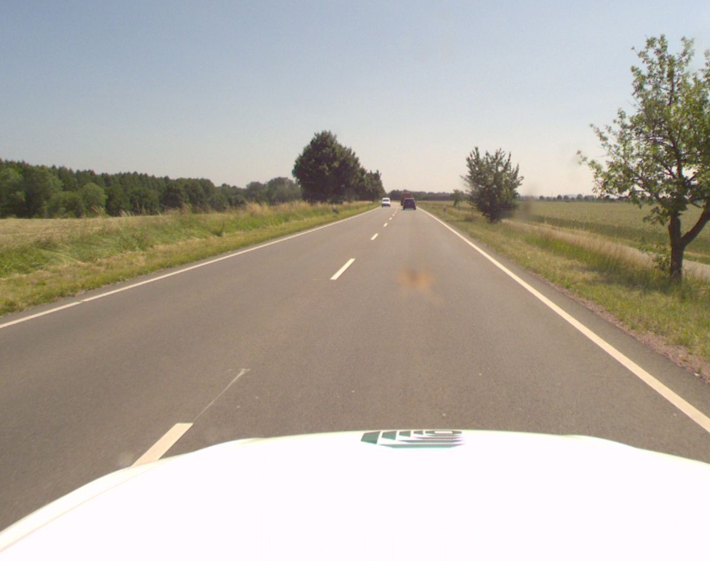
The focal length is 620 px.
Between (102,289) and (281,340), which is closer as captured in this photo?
(281,340)

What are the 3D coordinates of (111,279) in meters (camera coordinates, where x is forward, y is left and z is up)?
(12.49, 4.65, 0.08)

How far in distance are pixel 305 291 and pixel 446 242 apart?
38.4 ft

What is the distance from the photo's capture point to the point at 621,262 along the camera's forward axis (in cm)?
1353

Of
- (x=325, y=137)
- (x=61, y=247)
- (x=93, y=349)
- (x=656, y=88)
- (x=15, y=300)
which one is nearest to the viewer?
(x=93, y=349)

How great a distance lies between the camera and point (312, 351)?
21.1ft

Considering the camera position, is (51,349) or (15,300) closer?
(51,349)

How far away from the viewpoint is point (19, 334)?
7.90 metres

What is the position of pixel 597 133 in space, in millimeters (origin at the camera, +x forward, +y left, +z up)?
(14453, -6012, 3559)

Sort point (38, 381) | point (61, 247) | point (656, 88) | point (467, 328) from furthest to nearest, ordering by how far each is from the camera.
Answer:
point (61, 247), point (656, 88), point (467, 328), point (38, 381)

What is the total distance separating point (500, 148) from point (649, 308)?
124 feet

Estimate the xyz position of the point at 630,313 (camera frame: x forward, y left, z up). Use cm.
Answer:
(815, -372, -43)

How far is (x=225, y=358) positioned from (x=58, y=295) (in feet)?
18.8

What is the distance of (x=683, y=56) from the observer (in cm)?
1311

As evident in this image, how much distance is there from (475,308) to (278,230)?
23465mm

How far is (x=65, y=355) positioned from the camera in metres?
6.71

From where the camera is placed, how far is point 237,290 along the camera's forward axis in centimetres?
1105

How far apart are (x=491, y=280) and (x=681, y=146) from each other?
5.07m

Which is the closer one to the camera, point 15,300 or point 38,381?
point 38,381

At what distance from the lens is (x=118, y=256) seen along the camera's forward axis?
16574mm

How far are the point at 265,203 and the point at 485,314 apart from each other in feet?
95.9

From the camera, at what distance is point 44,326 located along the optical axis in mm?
8337

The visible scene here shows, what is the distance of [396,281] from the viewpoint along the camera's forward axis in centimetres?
1184
